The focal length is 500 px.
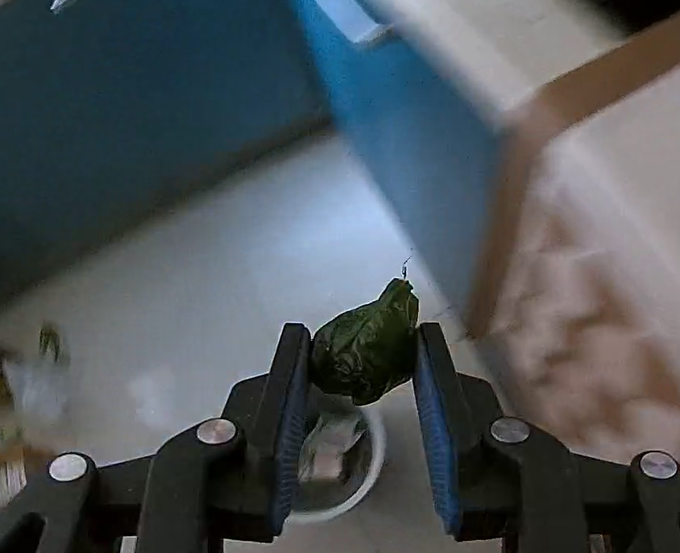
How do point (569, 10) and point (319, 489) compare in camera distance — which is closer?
point (569, 10)

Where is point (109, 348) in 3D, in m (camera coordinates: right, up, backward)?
(-0.583, -0.199, -1.137)

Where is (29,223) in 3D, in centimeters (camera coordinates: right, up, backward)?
(-78.8, 10.5, -105.1)

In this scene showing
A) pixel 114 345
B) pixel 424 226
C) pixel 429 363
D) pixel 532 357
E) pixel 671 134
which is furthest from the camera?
pixel 114 345

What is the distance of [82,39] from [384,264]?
0.781 meters

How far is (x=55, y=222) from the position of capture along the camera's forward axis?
1.091 m

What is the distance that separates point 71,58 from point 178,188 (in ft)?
1.618

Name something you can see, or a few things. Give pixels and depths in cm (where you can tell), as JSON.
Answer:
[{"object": "round white-rimmed trash bin", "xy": [350, 467]}, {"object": "crumpled dark green scrap", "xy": [368, 343], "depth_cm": 11.8}]

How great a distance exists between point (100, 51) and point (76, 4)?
11.5 centimetres

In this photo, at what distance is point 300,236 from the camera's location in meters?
1.149

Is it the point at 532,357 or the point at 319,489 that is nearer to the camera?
the point at 532,357

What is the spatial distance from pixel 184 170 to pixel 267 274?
342mm

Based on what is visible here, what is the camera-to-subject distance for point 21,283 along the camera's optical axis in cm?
122.3

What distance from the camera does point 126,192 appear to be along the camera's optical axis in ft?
3.701

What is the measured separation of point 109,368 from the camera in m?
1.114

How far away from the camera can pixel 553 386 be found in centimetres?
39.6

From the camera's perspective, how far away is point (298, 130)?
1218 millimetres

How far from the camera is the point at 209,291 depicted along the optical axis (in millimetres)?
1144
